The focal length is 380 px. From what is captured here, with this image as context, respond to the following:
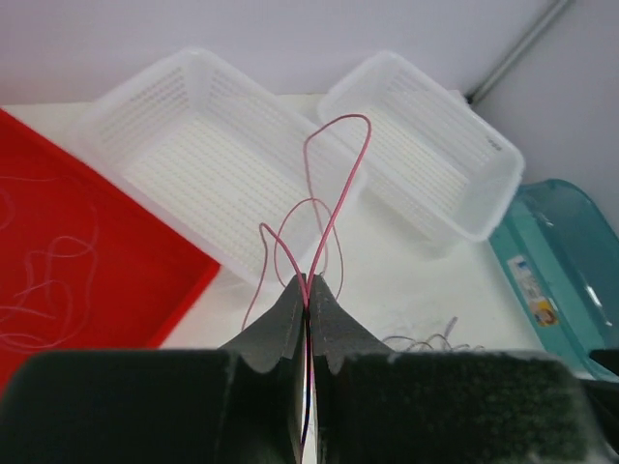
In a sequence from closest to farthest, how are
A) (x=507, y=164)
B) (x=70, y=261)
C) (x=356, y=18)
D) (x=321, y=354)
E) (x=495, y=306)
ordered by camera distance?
(x=321, y=354), (x=70, y=261), (x=356, y=18), (x=495, y=306), (x=507, y=164)

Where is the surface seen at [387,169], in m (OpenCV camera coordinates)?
(0.144, -0.113, 0.591)

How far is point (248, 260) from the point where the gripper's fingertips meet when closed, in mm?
427

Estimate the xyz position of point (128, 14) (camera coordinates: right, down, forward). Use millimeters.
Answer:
(-224, -306, 506)

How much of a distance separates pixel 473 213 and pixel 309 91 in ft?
1.30

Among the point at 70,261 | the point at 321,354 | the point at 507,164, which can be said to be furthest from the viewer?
the point at 507,164

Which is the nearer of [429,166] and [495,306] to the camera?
[495,306]

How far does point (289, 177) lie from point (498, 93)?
63.1cm

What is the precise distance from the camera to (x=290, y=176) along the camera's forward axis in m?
0.65

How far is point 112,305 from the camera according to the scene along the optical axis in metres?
0.50

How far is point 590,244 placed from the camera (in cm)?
74.7

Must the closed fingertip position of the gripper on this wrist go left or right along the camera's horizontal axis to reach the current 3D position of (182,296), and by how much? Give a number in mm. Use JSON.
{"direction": "left", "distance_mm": 155}

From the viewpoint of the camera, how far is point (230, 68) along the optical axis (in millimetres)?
582

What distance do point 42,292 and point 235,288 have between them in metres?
0.24

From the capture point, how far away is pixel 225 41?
0.59 meters

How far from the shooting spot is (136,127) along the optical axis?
22.31 inches

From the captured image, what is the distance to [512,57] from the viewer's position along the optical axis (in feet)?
2.74

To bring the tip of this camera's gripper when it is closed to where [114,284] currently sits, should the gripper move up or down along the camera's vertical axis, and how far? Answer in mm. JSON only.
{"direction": "down", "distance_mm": 41}

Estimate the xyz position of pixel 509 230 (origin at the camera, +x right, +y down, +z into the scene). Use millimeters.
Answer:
(384, -20, 661)

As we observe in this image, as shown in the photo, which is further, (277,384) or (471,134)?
(471,134)

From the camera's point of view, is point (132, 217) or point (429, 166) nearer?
point (132, 217)

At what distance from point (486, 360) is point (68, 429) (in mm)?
34

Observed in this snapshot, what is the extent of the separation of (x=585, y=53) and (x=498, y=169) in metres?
0.29

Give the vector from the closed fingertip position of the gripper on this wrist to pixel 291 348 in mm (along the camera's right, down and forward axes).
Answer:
(1, 5, -73)

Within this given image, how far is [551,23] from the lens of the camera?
754mm

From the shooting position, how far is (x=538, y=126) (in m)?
0.83

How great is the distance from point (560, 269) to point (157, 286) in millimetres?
770
